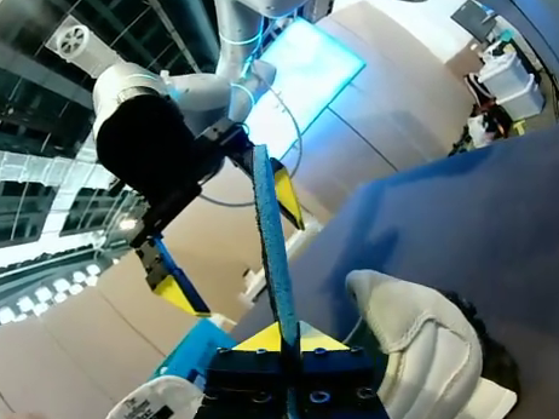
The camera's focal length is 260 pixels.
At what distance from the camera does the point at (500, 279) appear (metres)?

approximately 0.14 meters

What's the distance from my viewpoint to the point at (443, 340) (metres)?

approximately 0.08 meters

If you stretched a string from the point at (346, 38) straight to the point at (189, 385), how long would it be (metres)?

approximately 2.65 meters

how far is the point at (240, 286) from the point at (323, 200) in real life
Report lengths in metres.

approximately 1.10 meters

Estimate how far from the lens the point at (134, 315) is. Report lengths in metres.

approximately 2.02 meters

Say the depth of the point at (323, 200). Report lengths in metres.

approximately 2.12 meters

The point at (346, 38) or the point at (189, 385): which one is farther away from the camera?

the point at (346, 38)

